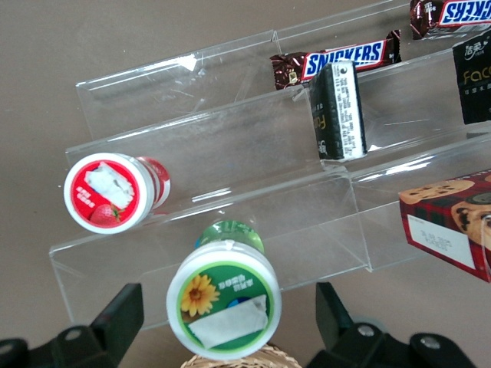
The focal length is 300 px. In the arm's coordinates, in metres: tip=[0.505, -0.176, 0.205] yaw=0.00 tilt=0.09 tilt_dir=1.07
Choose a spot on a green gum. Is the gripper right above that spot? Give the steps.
Green gum: at (224, 300)
Going straight down, the gripper lands at: (230, 285)
Error right in the picture ≈ -0.002 m
Error up in the picture ≈ 0.001 m
Picture right, in the arm's axes = (cos(yaw), sin(yaw)) = (cos(0.00), sin(0.00)) = (1.000, 0.000)
Picture up, in the arm's axes = (-sin(yaw), cos(yaw)) = (0.000, 1.000)
Move = error right · picture right + error up · picture up = -0.002 · (1.000, 0.000) + 0.001 · (0.000, 1.000) = (-0.002, 0.001) m
Target = tip + move = (0.505, -0.176) + (-0.002, 0.001) = (0.503, -0.175) m
Length of the move = √((-0.002)² + 0.001²) = 0.002 m
Lined up (within 0.02 m)? 0.002 < 0.02, so yes
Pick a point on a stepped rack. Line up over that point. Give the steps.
Stepped rack: at (231, 145)
Going straight down, the gripper lands at: (230, 285)
Error right in the picture ≈ -0.003 m
Error up in the picture ≈ 0.091 m
Picture right, in the arm's axes = (cos(yaw), sin(yaw)) = (cos(0.00), sin(0.00)) = (1.000, 0.000)
Picture up, in the arm's axes = (-sin(yaw), cos(yaw)) = (0.000, 1.000)
Move = error right · picture right + error up · picture up = -0.003 · (1.000, 0.000) + 0.091 · (0.000, 1.000) = (-0.003, 0.091) m
Target = tip + move = (0.505, -0.176) + (-0.003, 0.091) = (0.502, -0.085) m
Length of the move = √((-0.003)² + 0.091²) = 0.091 m
Lined up before moving (within 0.02 m)? 0.091 ≥ 0.02, so no
